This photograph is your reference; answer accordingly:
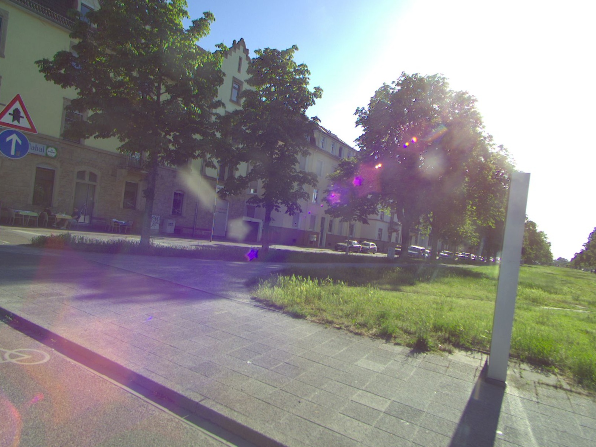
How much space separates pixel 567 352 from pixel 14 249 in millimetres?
13233

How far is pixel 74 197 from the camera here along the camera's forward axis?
74.4ft

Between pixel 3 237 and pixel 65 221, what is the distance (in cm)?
754

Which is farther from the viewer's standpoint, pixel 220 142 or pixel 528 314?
pixel 220 142

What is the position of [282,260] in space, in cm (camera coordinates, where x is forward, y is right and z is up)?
(1599, -67, -156)

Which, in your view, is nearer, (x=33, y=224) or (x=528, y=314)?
(x=528, y=314)

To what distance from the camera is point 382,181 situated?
3137 centimetres

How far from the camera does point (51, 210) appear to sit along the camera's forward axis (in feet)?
70.7

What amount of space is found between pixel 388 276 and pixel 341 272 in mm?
1861

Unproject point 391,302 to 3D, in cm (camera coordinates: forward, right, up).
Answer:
(873, 219, -179)

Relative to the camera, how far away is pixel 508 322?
14.0 feet

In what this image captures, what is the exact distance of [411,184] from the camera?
97.7ft

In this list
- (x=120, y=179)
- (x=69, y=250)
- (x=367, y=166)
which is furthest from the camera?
(x=367, y=166)

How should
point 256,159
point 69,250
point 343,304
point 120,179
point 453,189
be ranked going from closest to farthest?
point 343,304 < point 69,250 < point 256,159 < point 120,179 < point 453,189

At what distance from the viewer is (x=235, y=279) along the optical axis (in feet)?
30.8

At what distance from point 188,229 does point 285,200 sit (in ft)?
53.9

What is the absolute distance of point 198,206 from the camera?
100 ft

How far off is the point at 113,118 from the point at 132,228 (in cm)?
1746

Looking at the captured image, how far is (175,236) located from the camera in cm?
2880

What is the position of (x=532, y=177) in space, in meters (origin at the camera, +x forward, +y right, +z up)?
(4.29, 2.64, 0.50)

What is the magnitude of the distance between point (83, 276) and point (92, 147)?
1924 cm

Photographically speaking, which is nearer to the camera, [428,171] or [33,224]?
[33,224]

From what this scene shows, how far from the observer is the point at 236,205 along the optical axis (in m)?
34.3
